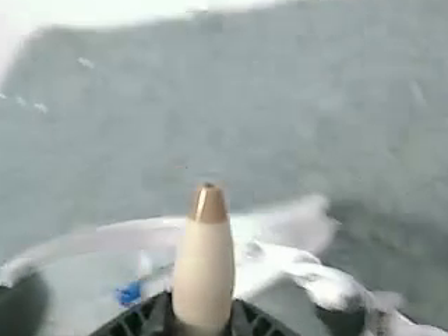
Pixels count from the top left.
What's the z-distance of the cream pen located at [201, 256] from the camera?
Around 0.118 m.

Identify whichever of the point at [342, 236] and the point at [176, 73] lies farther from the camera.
The point at [176, 73].

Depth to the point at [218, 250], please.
Around 0.118 m.

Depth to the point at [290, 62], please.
Around 0.615 m.

